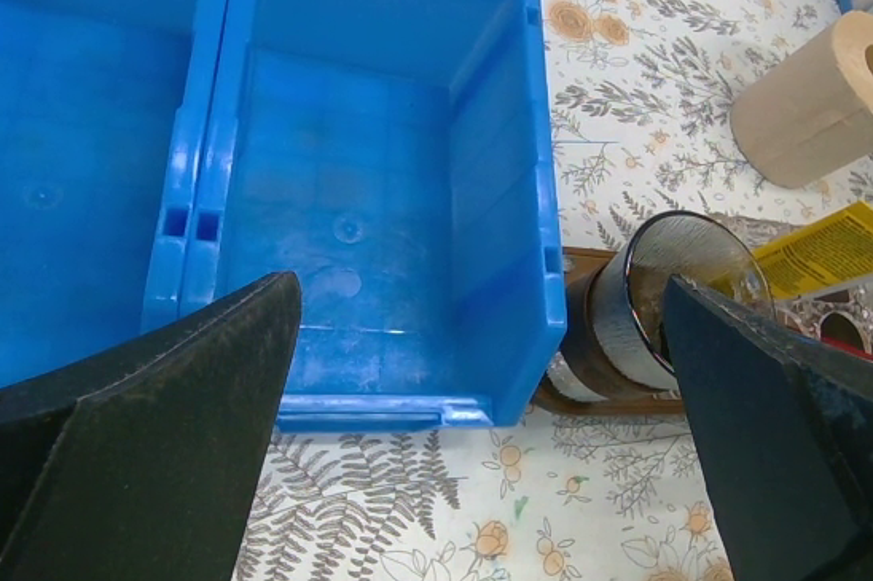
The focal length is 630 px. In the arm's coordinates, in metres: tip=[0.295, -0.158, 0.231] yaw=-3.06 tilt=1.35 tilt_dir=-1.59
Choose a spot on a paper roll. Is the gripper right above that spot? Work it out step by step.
Paper roll: pixel (856, 89)
Going straight down, the gripper lands at: (337, 395)
Error right in the picture ≈ 0.324 m
Error up in the picture ≈ 0.222 m
Picture right, in the arm's axes = (cos(yaw), sin(yaw)) = (cos(-3.06), sin(-3.06)) = (-0.997, -0.082)
Picture up, in the arm's axes = (-sin(yaw), cos(yaw)) = (0.082, -0.997)
Move = error right · picture right + error up · picture up = 0.324 · (-0.997, -0.082) + 0.222 · (0.082, -0.997) = (-0.305, -0.248) m
New position = tip + move = (0.295, -0.158) + (-0.305, -0.248) = (-0.010, -0.406) m
Length of the move = √((-0.305)² + (-0.248)²) = 0.393 m
Lined up (within 0.02 m)? 0.393 ≥ 0.02, so no
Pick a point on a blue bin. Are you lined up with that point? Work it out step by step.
Blue bin: pixel (378, 163)
Going straight down, the gripper lands at: (337, 395)
Error right in the picture ≈ 0.019 m
Error up in the picture ≈ 0.148 m
Picture right, in the arm's axes = (cos(yaw), sin(yaw)) = (cos(-3.06), sin(-3.06)) = (-0.997, -0.082)
Picture up, in the arm's axes = (-sin(yaw), cos(yaw)) = (0.082, -0.997)
Move = error right · picture right + error up · picture up = 0.019 · (-0.997, -0.082) + 0.148 · (0.082, -0.997) = (-0.007, -0.149) m
New position = tip + move = (0.295, -0.158) + (-0.007, -0.149) = (0.288, -0.307) m
Length of the move = √((-0.007)² + (-0.149)²) = 0.149 m
Lined up (within 0.02 m)? 0.149 ≥ 0.02, so no
